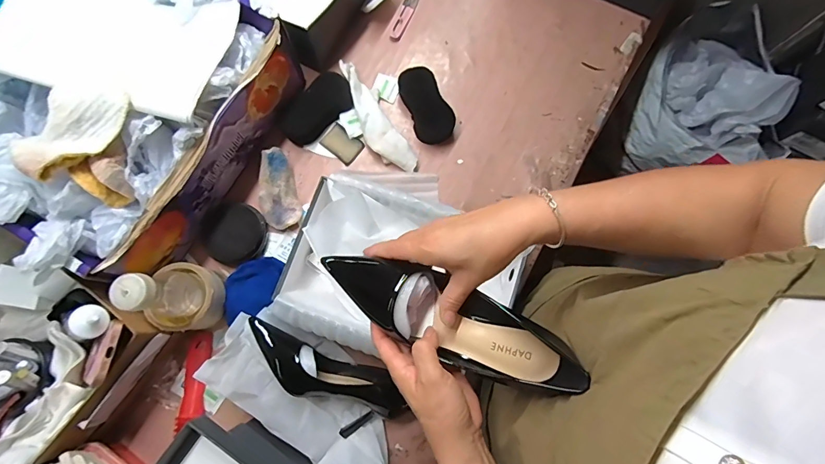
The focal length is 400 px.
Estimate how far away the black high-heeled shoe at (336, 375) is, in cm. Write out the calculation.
Edges: (259, 348), (408, 407)
True span across the view ≈ 21.8 cm
Span in the image = √((408 − 259)² + (407 − 348)²) = 160 px
Depth = focal length × true span / span in the image = 400 × 21.8 / 160 = 54.5 cm
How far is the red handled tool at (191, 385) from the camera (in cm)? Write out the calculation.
Edges: (211, 332), (175, 433)
True span across the view ≈ 15.4 cm
Span in the image = √((211 − 175)² + (433 − 332)²) = 107 px
Depth = focal length × true span / span in the image = 400 × 15.4 / 107 = 57.6 cm
